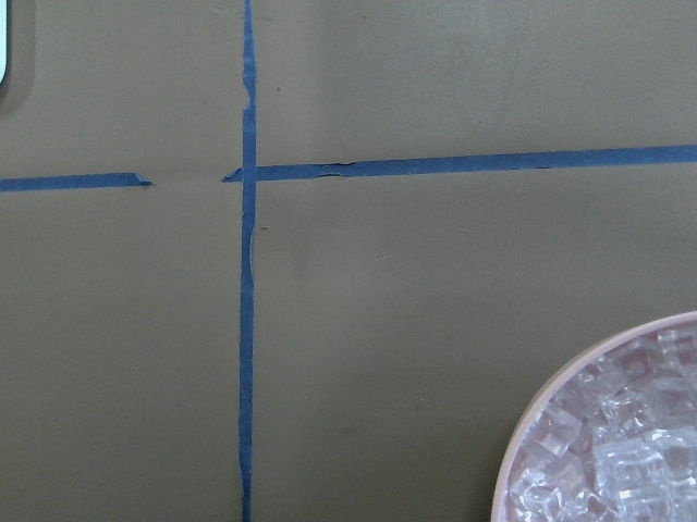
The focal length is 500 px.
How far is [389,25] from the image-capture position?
1.092 ft

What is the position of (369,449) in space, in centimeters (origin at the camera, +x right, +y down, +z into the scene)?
(1.3, 12.3, 32.5)

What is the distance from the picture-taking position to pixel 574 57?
1.018ft

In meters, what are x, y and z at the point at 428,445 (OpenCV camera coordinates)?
(0.050, 0.118, 0.318)

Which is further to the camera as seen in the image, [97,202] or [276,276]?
[97,202]

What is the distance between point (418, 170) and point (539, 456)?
180 millimetres

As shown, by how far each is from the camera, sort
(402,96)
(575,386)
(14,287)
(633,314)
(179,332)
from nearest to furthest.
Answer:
(575,386) → (633,314) → (402,96) → (179,332) → (14,287)

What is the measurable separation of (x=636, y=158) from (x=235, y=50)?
10.66 inches

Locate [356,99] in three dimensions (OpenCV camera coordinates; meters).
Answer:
(0.005, -0.107, 0.335)

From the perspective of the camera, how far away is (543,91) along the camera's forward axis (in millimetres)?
313

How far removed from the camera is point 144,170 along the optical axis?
0.36 m

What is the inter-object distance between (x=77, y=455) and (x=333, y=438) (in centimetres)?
19.1

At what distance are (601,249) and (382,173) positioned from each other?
0.466 ft

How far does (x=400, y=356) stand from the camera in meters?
0.32

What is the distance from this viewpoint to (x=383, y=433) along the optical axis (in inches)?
12.73

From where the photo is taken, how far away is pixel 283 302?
0.34 m

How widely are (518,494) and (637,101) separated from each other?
23.6 centimetres

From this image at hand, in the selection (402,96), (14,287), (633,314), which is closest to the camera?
(633,314)

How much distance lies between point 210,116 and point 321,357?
18.4 centimetres

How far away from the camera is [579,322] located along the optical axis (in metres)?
0.30

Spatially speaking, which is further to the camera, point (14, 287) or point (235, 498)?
point (14, 287)

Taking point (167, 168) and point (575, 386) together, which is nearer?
point (575, 386)

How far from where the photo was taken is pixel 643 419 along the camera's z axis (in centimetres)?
24.4
